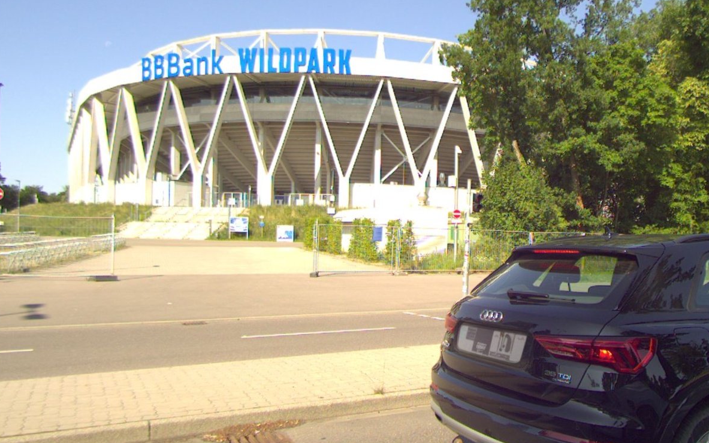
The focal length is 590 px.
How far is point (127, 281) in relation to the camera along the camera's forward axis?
62.3 ft

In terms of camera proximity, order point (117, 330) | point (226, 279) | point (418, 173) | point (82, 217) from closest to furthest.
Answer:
point (117, 330) < point (226, 279) < point (82, 217) < point (418, 173)

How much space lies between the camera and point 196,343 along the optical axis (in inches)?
363

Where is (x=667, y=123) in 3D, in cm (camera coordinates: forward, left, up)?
(3677, -2051, 621)

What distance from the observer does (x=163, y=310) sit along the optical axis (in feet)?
44.6

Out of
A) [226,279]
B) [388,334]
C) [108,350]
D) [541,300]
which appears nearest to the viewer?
[541,300]

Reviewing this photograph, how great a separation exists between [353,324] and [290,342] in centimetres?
230

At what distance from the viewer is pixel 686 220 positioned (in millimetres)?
35975

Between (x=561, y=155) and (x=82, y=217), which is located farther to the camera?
(x=82, y=217)

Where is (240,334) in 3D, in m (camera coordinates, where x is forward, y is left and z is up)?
(9.89, 1.84, -1.79)

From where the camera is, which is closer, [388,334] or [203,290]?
[388,334]

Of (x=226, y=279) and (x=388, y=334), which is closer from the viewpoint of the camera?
(x=388, y=334)

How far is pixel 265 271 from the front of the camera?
2300 centimetres

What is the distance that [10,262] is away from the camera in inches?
899

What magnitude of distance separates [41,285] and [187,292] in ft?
13.6

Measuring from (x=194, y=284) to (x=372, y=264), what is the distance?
1124 centimetres

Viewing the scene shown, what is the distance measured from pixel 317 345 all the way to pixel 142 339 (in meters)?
2.79

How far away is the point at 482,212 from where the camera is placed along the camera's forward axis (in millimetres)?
31303

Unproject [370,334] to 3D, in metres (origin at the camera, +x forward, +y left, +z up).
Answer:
(9.78, -0.28, -1.81)

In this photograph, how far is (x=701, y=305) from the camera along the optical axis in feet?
9.73

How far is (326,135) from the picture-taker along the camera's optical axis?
7732 centimetres

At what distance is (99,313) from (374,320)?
5758 mm

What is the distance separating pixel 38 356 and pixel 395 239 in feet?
57.6
